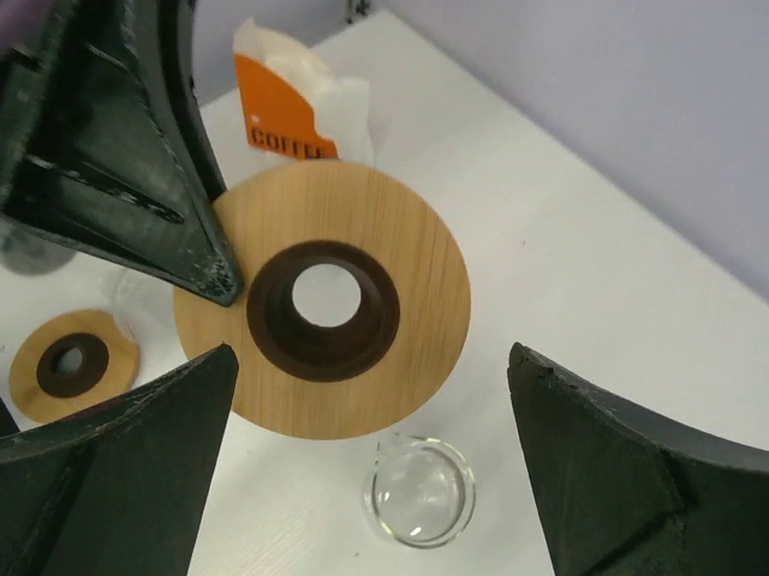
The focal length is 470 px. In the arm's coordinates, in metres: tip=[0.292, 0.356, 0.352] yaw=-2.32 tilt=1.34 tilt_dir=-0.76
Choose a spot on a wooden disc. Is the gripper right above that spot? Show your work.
Wooden disc: pixel (345, 381)
Where the gripper would land: (367, 398)
Gap right in the image ~ -0.009 m
Gap up in the image ~ 0.007 m
Image right, in the arm's axes = (cos(yaw), sin(yaw)) = (cos(-2.32), sin(-2.32)) = (-0.681, -0.732)
Image up, in the arm's axes = (-sin(yaw), cos(yaw)) = (0.732, -0.681)
Move = gap right * image right + gap up * image up = -0.009 * (-0.681, -0.732) + 0.007 * (0.732, -0.681) = (0.011, 0.002) m
New position = tip + move = (0.292, 0.356) + (0.011, 0.002) = (0.303, 0.358) m
Distance to move = sqrt(0.011**2 + 0.002**2) = 0.011 m
Lined up (within 0.02 m)? 0.011 < 0.02, so yes
